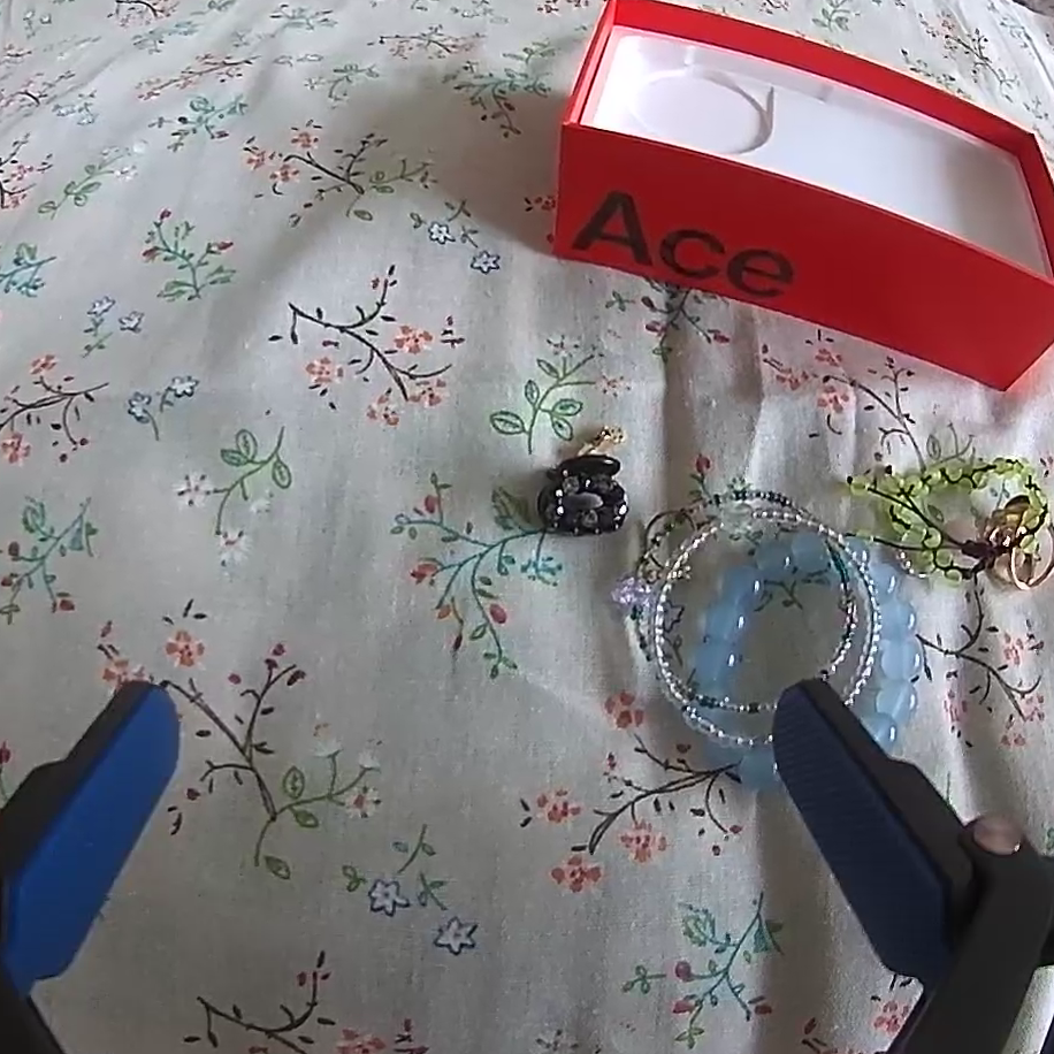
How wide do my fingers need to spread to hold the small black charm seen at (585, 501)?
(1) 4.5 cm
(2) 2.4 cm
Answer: (2)
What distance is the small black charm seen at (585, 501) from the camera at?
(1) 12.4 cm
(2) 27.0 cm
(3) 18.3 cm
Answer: (3)
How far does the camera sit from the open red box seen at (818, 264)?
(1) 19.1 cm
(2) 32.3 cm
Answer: (1)
